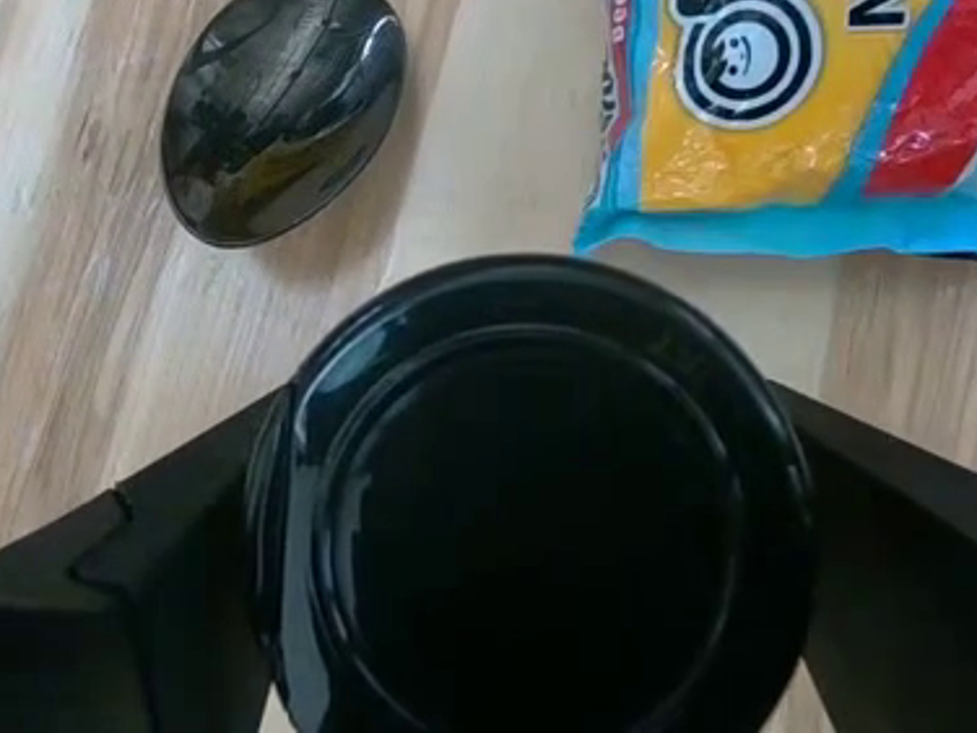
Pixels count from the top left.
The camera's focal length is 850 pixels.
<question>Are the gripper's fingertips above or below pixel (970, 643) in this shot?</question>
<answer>above</answer>
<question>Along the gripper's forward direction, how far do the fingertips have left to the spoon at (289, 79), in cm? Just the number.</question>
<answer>5.3</answer>
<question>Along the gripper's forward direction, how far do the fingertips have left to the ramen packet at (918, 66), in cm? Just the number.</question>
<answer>3.9</answer>
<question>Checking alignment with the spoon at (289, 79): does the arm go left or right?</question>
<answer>left</answer>
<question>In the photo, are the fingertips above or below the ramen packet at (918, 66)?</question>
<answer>below</answer>
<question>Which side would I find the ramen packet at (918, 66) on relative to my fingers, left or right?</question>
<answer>right</answer>
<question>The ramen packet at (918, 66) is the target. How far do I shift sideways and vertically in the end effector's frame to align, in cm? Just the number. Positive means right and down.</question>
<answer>[6.2, -4.1]</answer>
